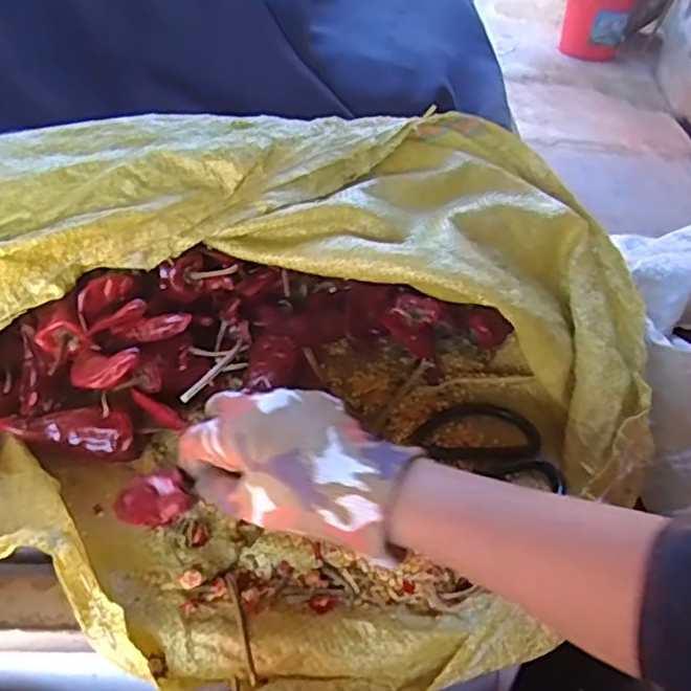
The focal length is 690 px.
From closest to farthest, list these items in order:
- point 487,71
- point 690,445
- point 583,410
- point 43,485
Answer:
1. point 43,485
2. point 583,410
3. point 690,445
4. point 487,71

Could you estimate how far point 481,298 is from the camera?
0.425 metres

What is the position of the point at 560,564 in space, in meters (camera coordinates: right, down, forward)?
(0.101, 0.103, 0.321)

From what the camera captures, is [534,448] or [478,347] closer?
[534,448]

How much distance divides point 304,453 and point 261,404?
0.037 meters

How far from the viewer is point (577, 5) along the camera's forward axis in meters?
2.235

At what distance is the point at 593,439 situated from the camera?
1.497 feet

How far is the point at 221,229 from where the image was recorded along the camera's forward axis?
0.444 m

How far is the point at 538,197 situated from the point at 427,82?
0.152m

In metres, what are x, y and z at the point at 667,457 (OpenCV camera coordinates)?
(0.248, 0.086, 0.528)

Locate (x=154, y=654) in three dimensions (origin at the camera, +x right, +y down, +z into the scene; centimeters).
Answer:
(-10.6, 17.1, 38.0)

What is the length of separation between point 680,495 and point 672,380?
0.088 m

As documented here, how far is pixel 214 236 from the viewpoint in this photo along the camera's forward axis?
1.457 ft

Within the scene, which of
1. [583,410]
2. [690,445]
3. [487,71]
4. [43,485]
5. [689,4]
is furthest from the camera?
[689,4]

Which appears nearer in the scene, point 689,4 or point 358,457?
point 358,457

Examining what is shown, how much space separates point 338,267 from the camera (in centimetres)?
43.8

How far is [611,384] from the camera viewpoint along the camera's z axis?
0.468 metres

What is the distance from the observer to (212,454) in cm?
36.6

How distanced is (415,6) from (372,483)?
0.526 m

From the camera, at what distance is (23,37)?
51.4cm

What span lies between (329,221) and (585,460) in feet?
0.767

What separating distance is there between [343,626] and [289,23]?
461 mm
